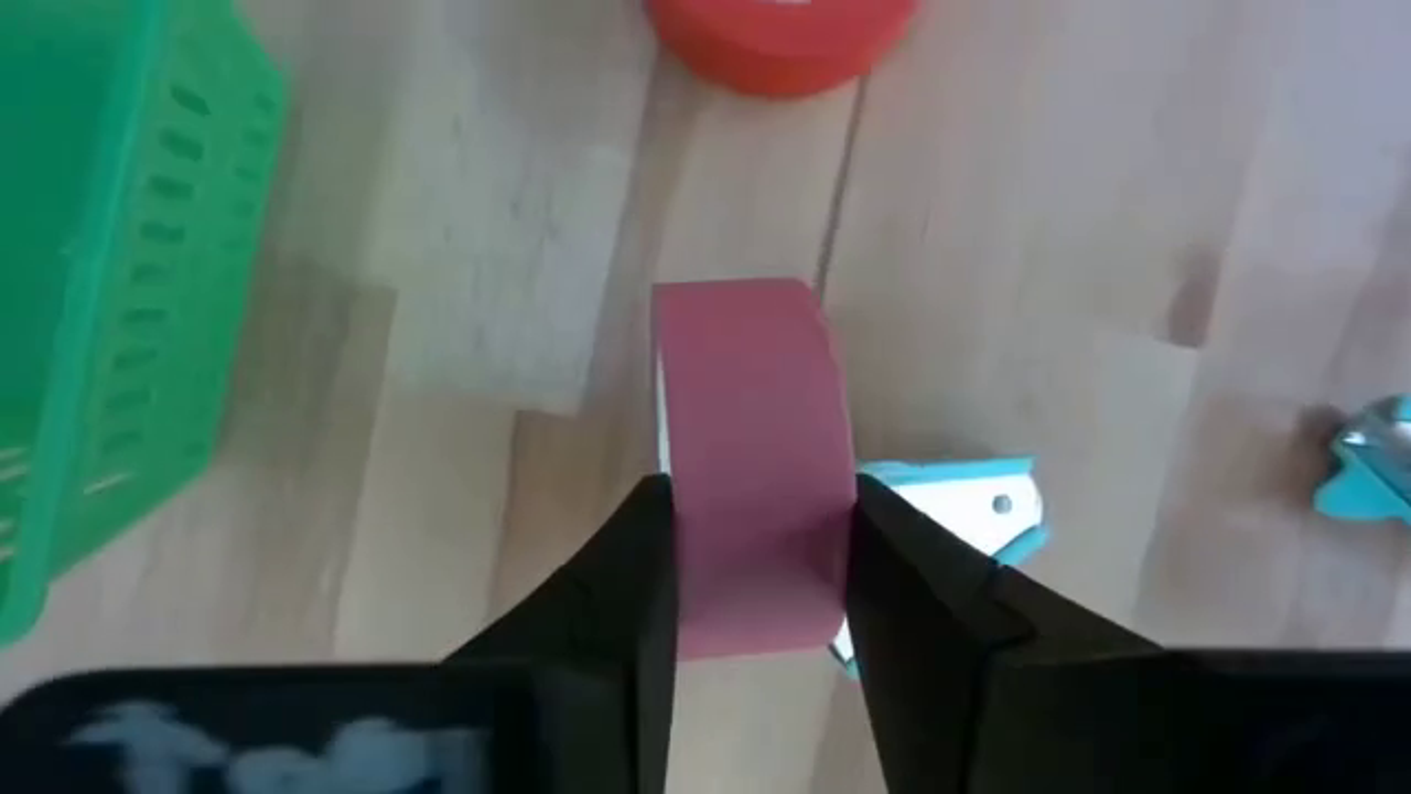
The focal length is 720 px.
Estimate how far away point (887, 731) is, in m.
0.08
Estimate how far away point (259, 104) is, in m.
0.15
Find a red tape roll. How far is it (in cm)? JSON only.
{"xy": [752, 400], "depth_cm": 9.8}
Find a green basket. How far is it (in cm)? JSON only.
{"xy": [139, 78], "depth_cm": 10.5}
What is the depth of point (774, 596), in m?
0.10
